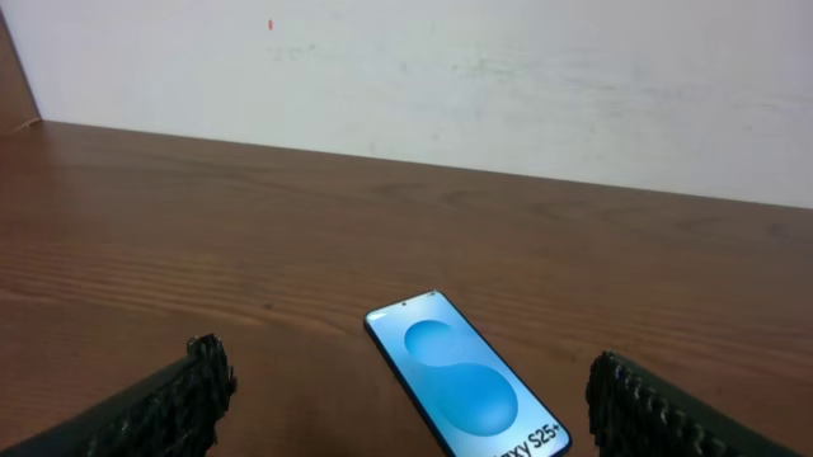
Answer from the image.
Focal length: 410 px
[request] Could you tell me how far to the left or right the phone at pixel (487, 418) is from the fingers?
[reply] 5.0 cm to the right.
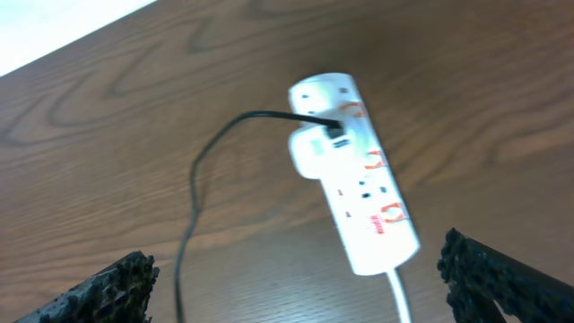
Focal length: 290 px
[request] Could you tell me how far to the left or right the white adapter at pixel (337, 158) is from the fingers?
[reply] 4.8 cm to the right.
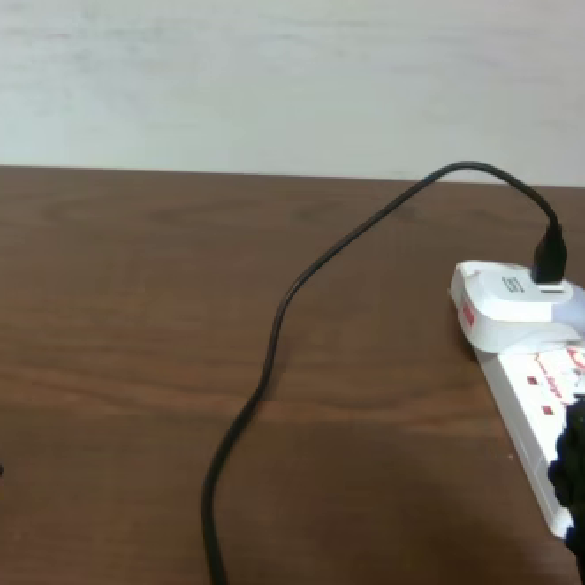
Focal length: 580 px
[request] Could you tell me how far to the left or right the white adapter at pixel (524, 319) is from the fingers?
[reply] 15.1 cm to the right.
